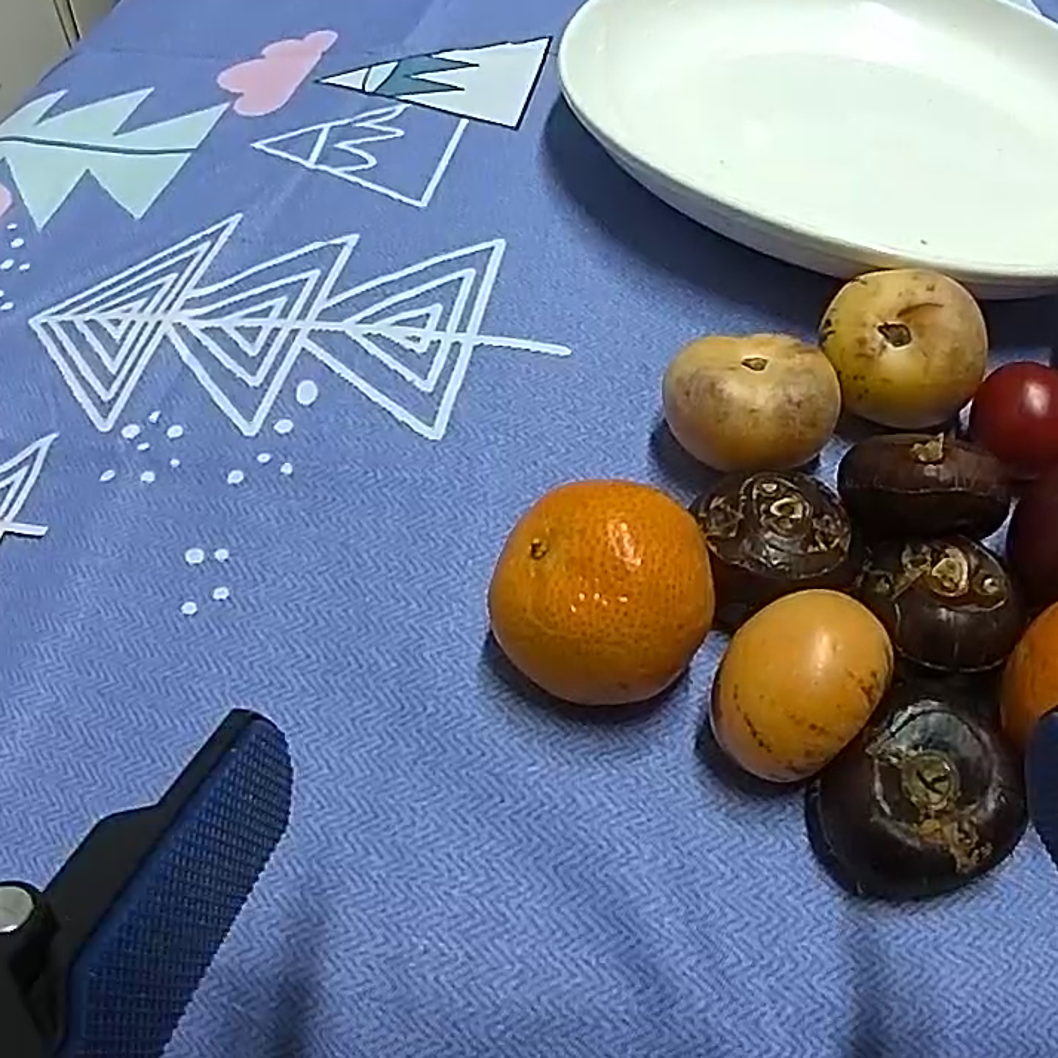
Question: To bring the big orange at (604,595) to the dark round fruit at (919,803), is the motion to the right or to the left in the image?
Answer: right

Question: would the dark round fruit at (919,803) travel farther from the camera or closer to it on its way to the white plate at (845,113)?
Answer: farther

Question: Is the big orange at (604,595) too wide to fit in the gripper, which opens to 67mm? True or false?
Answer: false

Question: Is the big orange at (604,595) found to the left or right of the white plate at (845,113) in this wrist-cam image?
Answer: left

